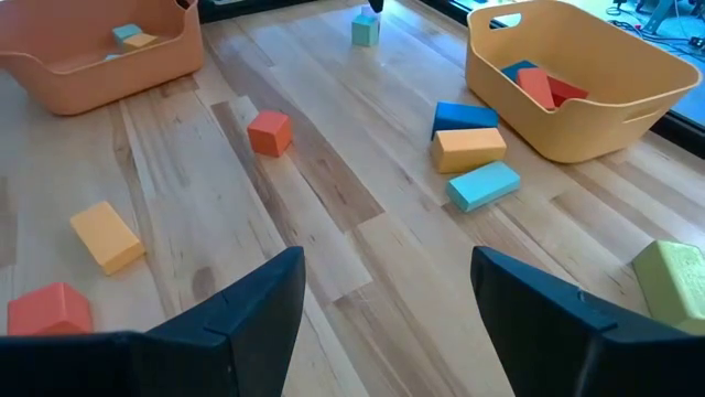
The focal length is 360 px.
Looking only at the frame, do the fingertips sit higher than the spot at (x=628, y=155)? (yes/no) No.
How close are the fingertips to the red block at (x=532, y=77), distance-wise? 38.0 centimetres.
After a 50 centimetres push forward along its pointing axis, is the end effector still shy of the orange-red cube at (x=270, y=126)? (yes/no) No.
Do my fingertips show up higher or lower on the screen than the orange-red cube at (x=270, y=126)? Lower.
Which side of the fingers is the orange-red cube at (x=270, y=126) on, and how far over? Left: 9.4 centimetres.
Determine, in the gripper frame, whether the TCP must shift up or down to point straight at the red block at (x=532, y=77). Up.
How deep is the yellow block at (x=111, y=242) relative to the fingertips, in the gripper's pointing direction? 14.0 centimetres.
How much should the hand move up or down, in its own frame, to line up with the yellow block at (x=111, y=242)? Down: 6.6 centimetres.
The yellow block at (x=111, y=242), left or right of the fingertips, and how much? Left: 19.5 centimetres.
